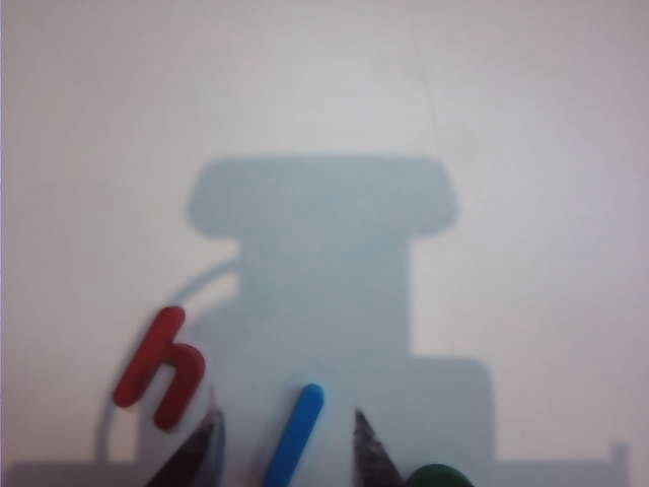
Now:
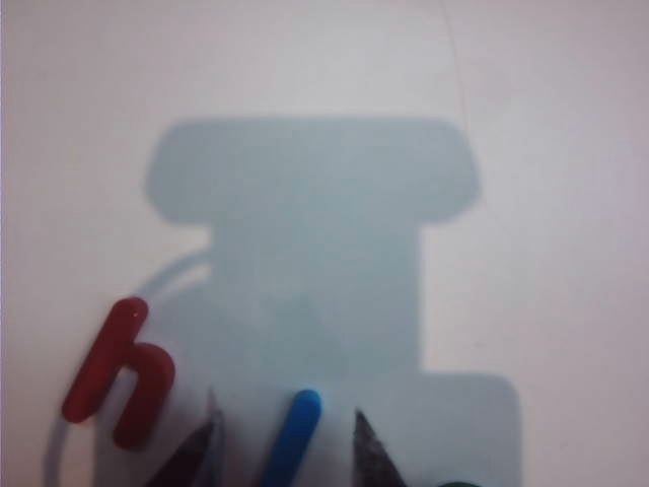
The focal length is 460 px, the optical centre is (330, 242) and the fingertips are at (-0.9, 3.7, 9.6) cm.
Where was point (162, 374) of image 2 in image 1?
[195, 370]
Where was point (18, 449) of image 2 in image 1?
[74, 431]
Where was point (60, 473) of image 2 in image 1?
[108, 450]
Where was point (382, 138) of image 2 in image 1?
[377, 172]
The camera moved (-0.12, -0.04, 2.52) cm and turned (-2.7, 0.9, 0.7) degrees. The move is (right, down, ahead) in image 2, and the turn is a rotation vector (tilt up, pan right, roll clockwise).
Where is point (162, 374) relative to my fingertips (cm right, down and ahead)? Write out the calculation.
In image 1: (195, 370)
Lens distortion: small
With the camera's turn undone = (195, 370) rotated by (2.7, -0.9, -0.7) degrees = (190, 349)
Shift in x = 190 - 162 = 28 px
Pixels from centre = 190 - 330 = -140 px
Depth = (focal length * move right - pixels from centre * move ahead) / shift = (460 * (-0.12) - (-140) * 2.52) / 28 = (-55.2 - (-352.8)) / 28 = 297.6 / 28 = 10.6 cm
Right of the camera = (x - centre x) * depth / focal length = (162 - 330) * 10.6 / 460 = -3.9 cm
Down from the camera = (y - centre y) * depth / focal length = (374 - 242) * 10.6 / 460 = 3.0 cm
From the fingertips = (right, down, depth) - fingertips = (-3.9, 3.0, 10.6) - (-0.9, 3.7, 9.6) = (-3.0, -0.7, 1.0) cm
Would the fingertips close on that exact spot? maybe
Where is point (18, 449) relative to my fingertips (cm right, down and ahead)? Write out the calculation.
In image 1: (74, 431)
Lens distortion: small
With the camera's turn undone = (74, 431) rotated by (2.7, -0.9, -0.7) degrees = (71, 411)
Shift in x = 71 - 18 = 53 px
Pixels from centre = 71 - 330 = -259 px
Depth = (focal length * move right - pixels from centre * move ahead) / shift = (460 * (-0.12) - (-259) * 2.52) / 53 = (-55.2 - (-652.68)) / 53 = 597.48 / 53 = 11.3 cm
Right of the camera = (x - centre x) * depth / focal length = (18 - 330) * 11.3 / 460 = -7.7 cm
Down from the camera = (y - centre y) * depth / focal length = (449 - 242) * 11.3 / 460 = 5.1 cm
From the fingertips = (right, down, depth) - fingertips = (-7.7, 5.1, 11.3) - (-0.9, 3.7, 9.6) = (-6.8, 1.4, 1.7) cm
Would the fingertips close on that exact spot? no
